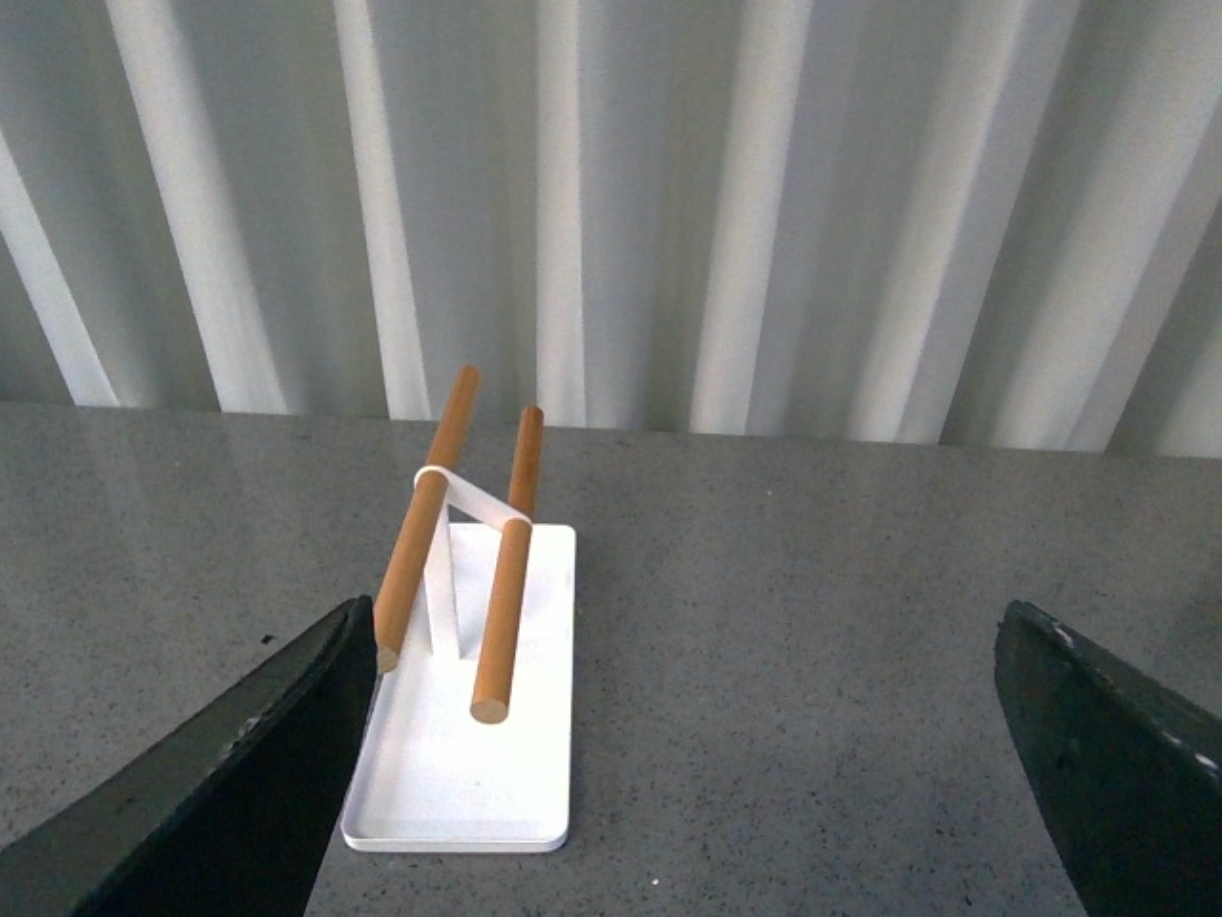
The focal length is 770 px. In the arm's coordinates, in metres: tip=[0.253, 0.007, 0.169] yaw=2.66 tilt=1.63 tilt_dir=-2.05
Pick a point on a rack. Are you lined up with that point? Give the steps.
Rack: at (466, 744)
Going straight down, the gripper lands: below the image
Gap right in the image ~ -0.076 m
Gap up in the image ~ 0.213 m
Image right, in the arm's axes = (cos(yaw), sin(yaw)) = (cos(2.66), sin(2.66)) = (-0.886, 0.463)
Image up, in the arm's axes = (-sin(yaw), cos(yaw)) = (-0.463, -0.886)
Move = gap right * image right + gap up * image up = -0.076 * (-0.886, 0.463) + 0.213 * (-0.463, -0.886) = (-0.031, -0.224) m
New position = tip + move = (0.253, 0.007) + (-0.031, -0.224) = (0.222, -0.217) m
Length of the move = sqrt((-0.031)**2 + (-0.224)**2) = 0.226 m
Lined up (within 0.02 m)? 0.226 >= 0.02, so no
